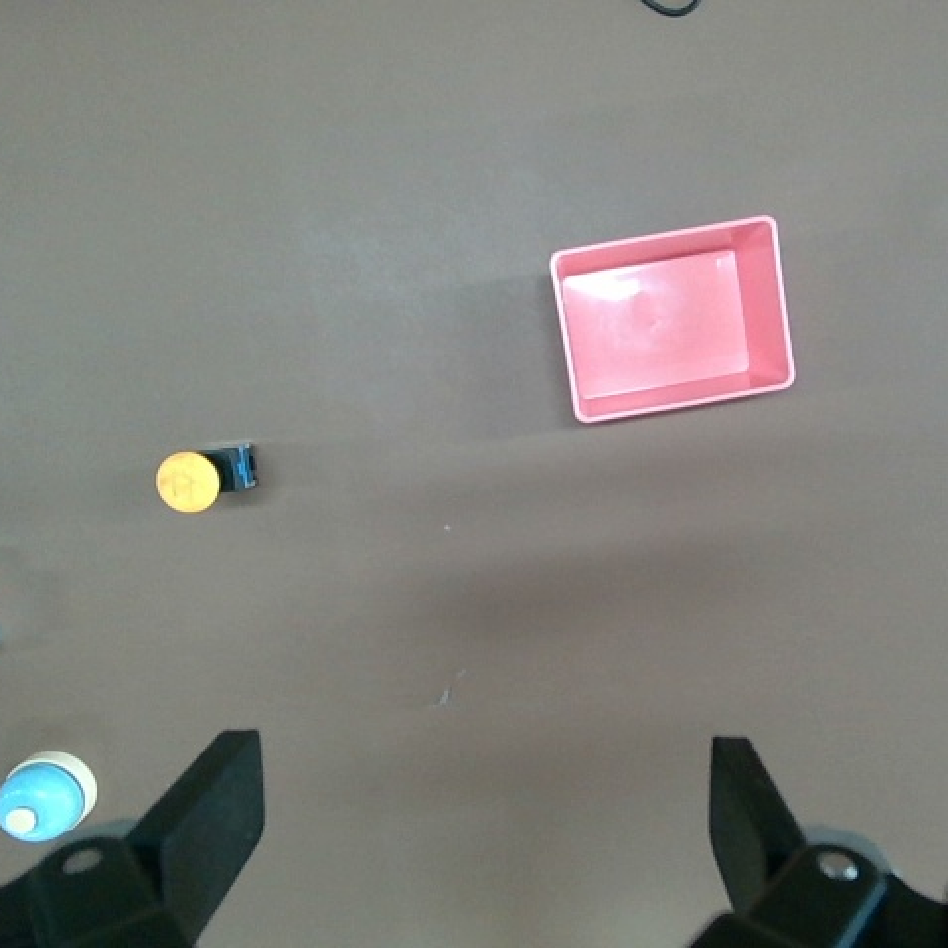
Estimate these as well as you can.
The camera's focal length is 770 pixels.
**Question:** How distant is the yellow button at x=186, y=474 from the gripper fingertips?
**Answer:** 38.8 cm

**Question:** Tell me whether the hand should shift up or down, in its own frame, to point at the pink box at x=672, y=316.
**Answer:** up

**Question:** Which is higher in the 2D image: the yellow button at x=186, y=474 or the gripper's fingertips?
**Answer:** the yellow button at x=186, y=474

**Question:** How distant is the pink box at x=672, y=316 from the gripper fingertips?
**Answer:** 43.6 cm

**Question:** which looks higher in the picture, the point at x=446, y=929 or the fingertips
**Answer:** the fingertips

